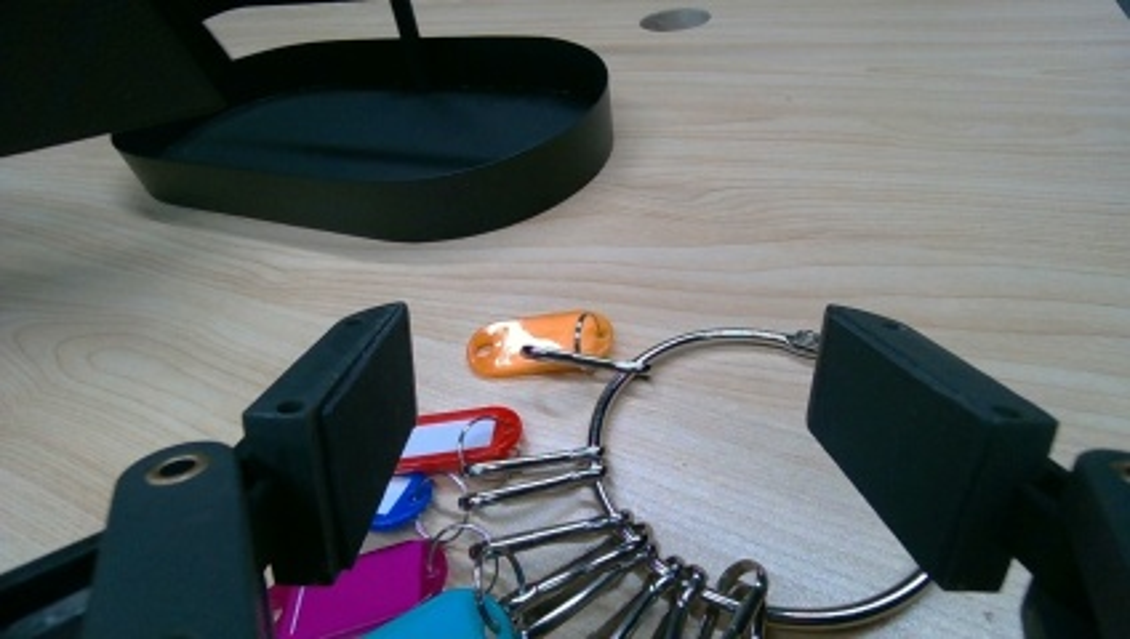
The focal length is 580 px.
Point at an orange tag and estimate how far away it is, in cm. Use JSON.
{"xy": [574, 331], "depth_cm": 18.1}
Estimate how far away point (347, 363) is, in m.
0.078
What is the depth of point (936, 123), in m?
0.259
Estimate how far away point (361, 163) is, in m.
0.308
